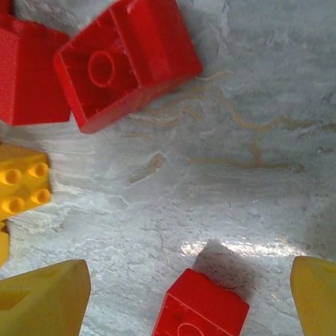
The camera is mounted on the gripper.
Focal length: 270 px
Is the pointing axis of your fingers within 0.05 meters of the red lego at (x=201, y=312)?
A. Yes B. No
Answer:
A. Yes
